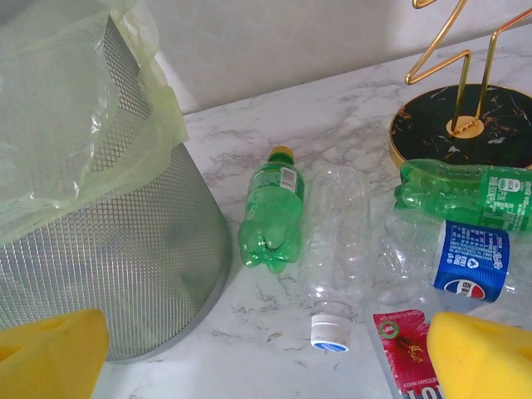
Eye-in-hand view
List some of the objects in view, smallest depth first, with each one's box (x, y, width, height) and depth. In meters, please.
1. green plastic bag: [0, 0, 187, 244], 0.131 m
2. clear plastic bottle: [380, 209, 152, 106], 0.229 m
3. clear plastic bottle: [363, 278, 80, 121], 0.232 m
4. green plastic bottle: [395, 159, 137, 72], 0.252 m
5. metal mesh trash can: [0, 18, 231, 343], 0.252 m
6. clear plastic bottle: [298, 166, 74, 186], 0.283 m
7. green plastic bottle: [239, 146, 65, 127], 0.297 m
8. gold wire stand: [405, 0, 127, 138], 0.348 m

